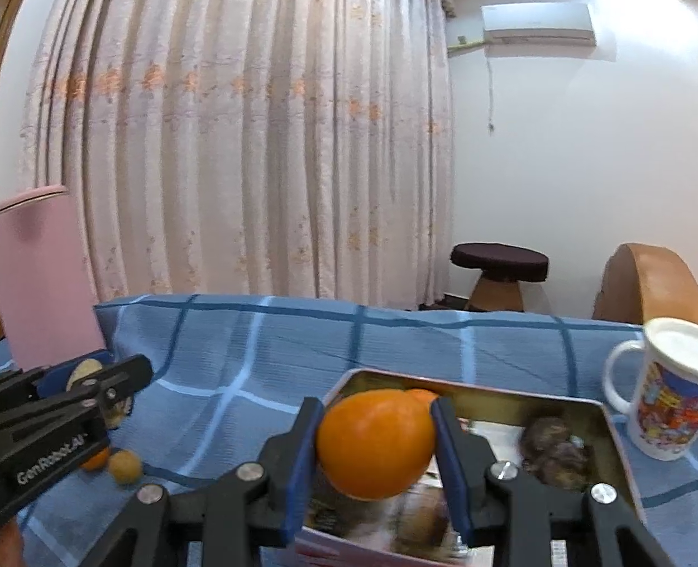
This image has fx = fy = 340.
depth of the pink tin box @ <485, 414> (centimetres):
23.1
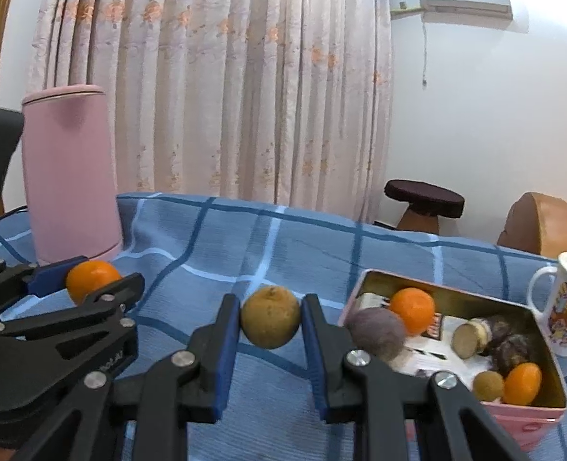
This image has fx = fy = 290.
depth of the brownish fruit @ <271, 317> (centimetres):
11.0
